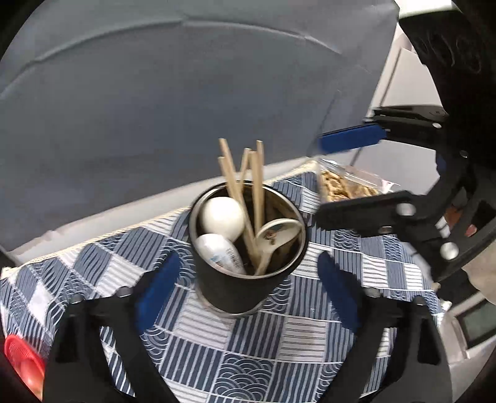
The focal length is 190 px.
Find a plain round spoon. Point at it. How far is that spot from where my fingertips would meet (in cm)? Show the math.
Where the fingertips would meet: at (247, 251), depth ~ 13.1 cm
Plain round spoon: at (222, 217), depth ~ 16.6 cm
Forward = object depth - fingertip depth = 16.6 - 13.1 = 3.5 cm
Right of the fingertips ~ -2.2 cm
Down from the fingertips ~ -2.1 cm
Distance = sqrt(forward**2 + right**2 + down**2) = sqrt(3.5**2 + (-2.2)**2 + (-2.1)**2) = 4.6 cm
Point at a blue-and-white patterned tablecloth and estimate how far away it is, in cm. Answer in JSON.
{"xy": [278, 341], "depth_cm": 22.0}
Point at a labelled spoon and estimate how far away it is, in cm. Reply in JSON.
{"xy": [220, 253], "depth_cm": 15.8}
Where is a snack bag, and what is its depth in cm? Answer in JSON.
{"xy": [343, 186], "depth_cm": 42.0}
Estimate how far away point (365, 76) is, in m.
0.369
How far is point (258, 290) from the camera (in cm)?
15.1
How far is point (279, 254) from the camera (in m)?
0.181
